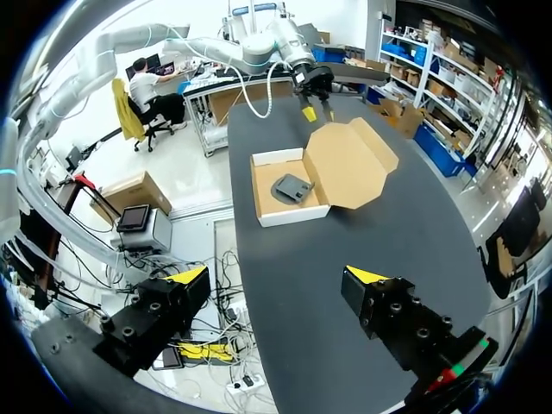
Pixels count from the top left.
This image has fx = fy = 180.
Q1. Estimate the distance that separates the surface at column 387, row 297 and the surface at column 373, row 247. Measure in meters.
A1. I get 0.335 meters.

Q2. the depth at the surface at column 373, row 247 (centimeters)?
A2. Looks like 35.1 centimeters.

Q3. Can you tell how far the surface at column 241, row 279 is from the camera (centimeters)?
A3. Approximately 32.7 centimeters.

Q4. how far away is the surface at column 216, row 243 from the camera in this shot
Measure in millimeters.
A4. Roughly 1138 millimeters.

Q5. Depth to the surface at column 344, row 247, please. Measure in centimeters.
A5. It's 35.7 centimeters away.

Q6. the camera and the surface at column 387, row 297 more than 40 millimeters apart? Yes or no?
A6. Yes

